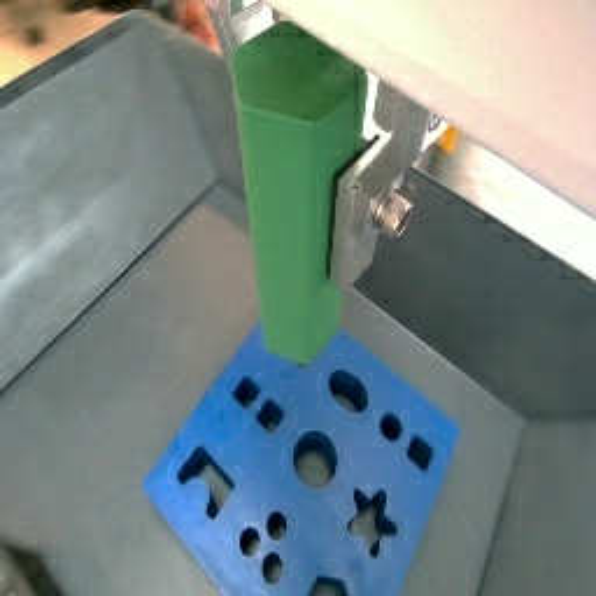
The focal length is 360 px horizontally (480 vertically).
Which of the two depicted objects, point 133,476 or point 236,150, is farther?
point 236,150

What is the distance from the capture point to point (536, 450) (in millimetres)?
394

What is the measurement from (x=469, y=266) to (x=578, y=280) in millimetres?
96

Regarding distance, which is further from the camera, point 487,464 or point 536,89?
point 487,464

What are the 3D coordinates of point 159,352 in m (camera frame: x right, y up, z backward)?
(-0.168, -0.052, -0.461)

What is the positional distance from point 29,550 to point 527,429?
539mm

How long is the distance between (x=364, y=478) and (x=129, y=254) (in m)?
0.389

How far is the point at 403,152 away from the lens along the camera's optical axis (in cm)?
10.0

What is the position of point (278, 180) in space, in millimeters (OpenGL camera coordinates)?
(-4, 26, -106)

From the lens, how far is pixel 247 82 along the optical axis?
0.099 metres

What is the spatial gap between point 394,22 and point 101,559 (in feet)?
1.416

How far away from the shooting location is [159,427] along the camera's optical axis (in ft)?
1.375

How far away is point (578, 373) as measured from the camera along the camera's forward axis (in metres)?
0.364

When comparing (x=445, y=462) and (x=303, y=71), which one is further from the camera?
(x=445, y=462)

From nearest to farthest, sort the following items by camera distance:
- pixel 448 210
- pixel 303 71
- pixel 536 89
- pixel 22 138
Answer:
pixel 536 89 → pixel 303 71 → pixel 448 210 → pixel 22 138

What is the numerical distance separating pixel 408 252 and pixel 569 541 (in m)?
0.258

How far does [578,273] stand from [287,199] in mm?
348

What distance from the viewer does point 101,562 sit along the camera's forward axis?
0.359 meters

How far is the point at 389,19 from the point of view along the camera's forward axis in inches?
2.55

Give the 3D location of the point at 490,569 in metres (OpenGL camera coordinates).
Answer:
(0.194, -0.199, -0.351)

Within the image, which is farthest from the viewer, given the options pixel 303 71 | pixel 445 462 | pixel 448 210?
pixel 448 210

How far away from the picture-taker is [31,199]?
0.453 metres

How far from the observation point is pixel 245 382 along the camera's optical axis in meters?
0.400
